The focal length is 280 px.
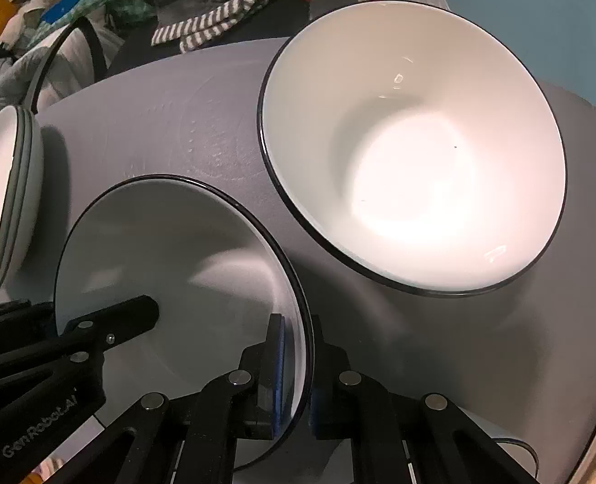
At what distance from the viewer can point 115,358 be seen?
0.354ft

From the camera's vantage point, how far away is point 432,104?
118 millimetres

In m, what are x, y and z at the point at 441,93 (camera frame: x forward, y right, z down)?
(0.108, 0.069, -0.072)

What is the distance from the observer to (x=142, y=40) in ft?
1.396

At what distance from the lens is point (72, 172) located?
16.0 centimetres

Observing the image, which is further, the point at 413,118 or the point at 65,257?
the point at 413,118

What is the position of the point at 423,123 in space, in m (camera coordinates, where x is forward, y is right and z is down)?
(0.123, 0.064, -0.060)

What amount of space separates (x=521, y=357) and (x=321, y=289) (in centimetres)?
12.7

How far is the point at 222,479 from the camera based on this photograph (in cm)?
4.1

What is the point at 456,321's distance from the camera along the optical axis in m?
0.121

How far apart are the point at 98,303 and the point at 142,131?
112 mm

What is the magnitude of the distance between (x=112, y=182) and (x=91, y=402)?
0.455 feet

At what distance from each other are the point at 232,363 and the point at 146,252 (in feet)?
0.224

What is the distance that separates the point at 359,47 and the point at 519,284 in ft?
0.465

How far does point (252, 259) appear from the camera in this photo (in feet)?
0.415

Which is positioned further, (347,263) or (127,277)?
(127,277)

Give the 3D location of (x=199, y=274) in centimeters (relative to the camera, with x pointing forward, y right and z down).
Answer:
(13.1, -4.8, 1.6)

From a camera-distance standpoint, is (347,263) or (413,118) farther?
(413,118)

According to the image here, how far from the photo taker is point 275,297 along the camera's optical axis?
12.4 centimetres

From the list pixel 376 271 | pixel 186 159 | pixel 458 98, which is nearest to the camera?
pixel 376 271

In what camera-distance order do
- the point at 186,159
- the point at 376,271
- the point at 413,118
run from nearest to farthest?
the point at 376,271 → the point at 413,118 → the point at 186,159

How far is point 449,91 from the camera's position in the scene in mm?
103

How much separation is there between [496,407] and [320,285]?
133 millimetres
